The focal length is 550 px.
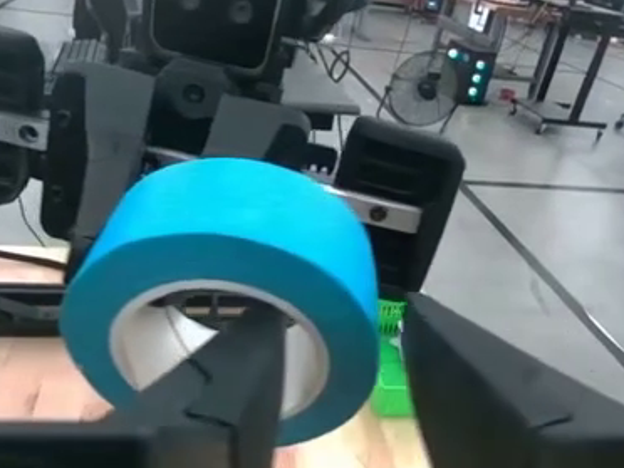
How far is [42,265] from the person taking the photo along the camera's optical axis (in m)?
0.71

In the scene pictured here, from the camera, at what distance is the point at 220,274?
0.297 feet

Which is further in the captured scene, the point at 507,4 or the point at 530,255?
the point at 507,4

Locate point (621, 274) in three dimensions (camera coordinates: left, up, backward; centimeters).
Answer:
(-153.5, -19.9, -274.7)

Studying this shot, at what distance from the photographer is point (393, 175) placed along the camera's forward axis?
19.1 cm

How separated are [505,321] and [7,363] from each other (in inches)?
79.76

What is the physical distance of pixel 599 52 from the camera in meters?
4.53

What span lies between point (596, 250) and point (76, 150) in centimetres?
317.4

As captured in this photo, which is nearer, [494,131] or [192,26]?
[192,26]

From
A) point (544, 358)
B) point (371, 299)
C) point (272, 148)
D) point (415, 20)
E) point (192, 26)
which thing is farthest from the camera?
point (415, 20)

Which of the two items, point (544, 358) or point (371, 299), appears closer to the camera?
point (371, 299)

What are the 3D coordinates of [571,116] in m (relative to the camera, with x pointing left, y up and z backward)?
(-2.219, 1.009, -4.702)

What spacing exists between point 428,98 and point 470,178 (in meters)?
0.88

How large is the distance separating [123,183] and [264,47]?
8.1 centimetres

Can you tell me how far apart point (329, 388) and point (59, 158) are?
0.12m

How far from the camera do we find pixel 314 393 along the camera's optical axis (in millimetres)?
105

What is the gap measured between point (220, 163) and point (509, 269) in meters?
2.69

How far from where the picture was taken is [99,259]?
0.09 metres

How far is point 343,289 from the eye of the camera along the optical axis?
92 mm

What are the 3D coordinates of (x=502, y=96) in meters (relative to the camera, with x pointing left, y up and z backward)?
(-1.751, 1.270, -5.037)

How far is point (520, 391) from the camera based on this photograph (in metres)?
0.07

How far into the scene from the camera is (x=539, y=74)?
191.33 inches

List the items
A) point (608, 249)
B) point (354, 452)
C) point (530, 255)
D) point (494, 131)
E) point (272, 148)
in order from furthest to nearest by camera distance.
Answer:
point (494, 131)
point (608, 249)
point (530, 255)
point (354, 452)
point (272, 148)
